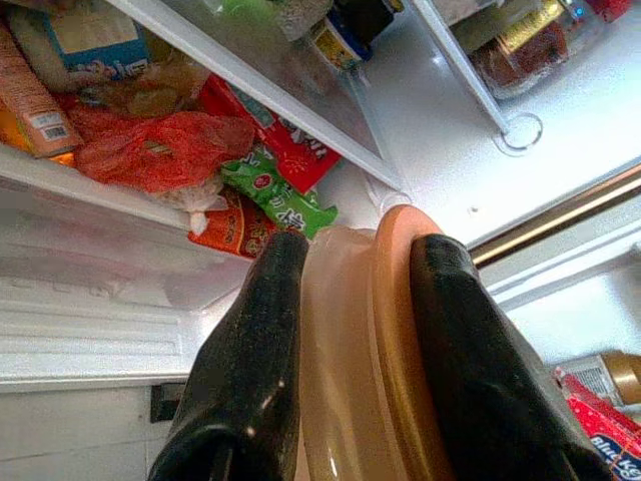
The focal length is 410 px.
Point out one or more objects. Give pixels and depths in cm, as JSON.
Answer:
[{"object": "red bag", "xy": [160, 150], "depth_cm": 44.6}, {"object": "green packet", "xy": [281, 195], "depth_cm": 55.4}, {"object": "container", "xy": [372, 351], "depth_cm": 7.1}]

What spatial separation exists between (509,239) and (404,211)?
452mm

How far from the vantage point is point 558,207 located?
0.481 metres

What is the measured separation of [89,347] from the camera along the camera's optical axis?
0.652 metres

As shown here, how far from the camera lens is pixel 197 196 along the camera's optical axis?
0.498 m

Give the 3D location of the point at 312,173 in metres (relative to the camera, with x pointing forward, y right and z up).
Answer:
(0.539, -0.015, 0.086)

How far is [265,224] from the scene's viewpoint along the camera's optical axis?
59.4 centimetres

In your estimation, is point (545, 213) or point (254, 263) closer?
point (254, 263)

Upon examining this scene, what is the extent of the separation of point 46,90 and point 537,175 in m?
0.542

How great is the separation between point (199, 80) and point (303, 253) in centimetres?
42.3

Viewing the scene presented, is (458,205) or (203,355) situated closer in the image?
(203,355)

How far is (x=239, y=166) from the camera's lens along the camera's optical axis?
50.0 cm

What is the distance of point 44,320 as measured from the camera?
24.21 inches

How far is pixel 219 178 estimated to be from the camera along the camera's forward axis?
1.642 feet

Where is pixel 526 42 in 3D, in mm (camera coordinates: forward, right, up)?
(437, 217, 212)

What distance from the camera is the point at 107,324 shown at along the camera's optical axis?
69.2 centimetres

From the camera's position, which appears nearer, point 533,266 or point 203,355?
point 203,355
